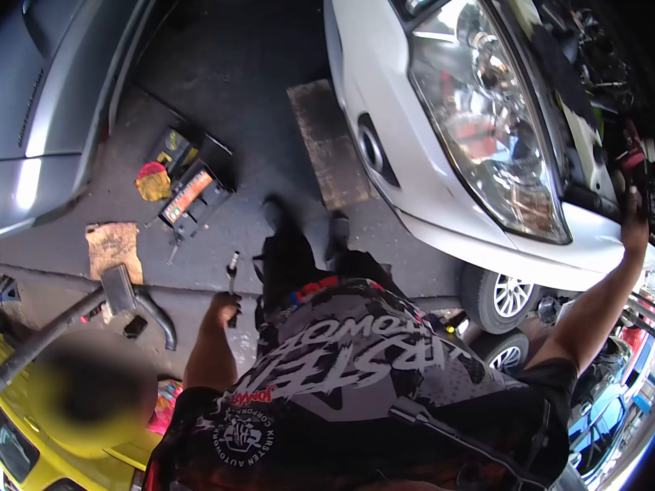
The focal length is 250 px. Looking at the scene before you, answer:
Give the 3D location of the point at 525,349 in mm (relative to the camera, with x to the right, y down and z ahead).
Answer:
(1862, 919, 1642)

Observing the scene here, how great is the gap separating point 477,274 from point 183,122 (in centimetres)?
191.2

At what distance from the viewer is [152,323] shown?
4.297 feet

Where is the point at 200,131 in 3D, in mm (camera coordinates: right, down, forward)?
(-672, -626, 1131)

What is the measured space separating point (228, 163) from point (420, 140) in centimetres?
109.1

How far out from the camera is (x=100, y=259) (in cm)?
114.8

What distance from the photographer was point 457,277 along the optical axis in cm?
164.7

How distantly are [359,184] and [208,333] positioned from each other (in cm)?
78.6

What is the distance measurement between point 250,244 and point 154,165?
65.7 cm

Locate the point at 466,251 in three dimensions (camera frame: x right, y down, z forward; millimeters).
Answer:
(340, 11, 551)

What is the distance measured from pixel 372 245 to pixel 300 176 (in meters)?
0.543

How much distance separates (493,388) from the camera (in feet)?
0.569

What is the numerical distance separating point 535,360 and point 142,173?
1.550 metres

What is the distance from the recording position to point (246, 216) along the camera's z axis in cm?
125.3

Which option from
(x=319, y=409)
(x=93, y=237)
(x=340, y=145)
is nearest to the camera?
(x=319, y=409)

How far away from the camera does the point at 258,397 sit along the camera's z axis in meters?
0.189

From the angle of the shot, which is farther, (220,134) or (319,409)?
(220,134)

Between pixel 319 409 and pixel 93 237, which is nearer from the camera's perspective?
pixel 319 409

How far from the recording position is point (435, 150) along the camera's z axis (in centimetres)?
36.5

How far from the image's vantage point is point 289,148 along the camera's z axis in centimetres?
123.5

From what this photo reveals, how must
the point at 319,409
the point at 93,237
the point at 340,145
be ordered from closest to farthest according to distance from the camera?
the point at 319,409, the point at 340,145, the point at 93,237

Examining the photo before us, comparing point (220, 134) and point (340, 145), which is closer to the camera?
point (340, 145)

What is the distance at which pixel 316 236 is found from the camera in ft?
4.319
